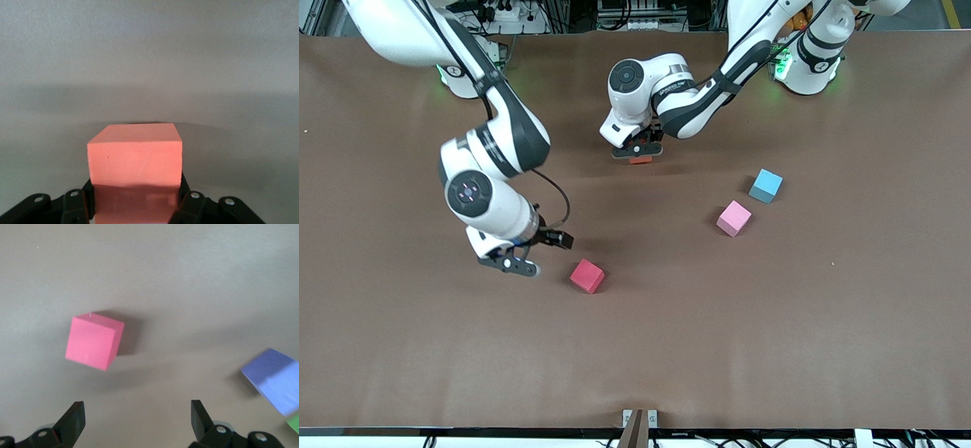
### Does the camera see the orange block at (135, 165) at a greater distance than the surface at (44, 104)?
No.

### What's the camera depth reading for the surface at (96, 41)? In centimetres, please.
16.9 cm.

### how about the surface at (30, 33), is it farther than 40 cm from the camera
No.

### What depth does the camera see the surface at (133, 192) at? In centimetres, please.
11.9 cm.

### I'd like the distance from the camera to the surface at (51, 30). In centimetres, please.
17.0 cm.

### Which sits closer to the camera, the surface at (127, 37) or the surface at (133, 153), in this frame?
The surface at (133, 153).

